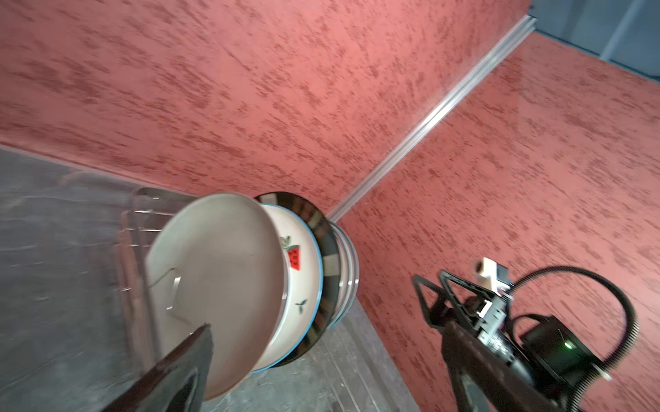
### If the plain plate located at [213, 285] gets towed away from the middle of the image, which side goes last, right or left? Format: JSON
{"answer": "right"}

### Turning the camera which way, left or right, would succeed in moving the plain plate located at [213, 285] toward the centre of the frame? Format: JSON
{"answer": "left"}

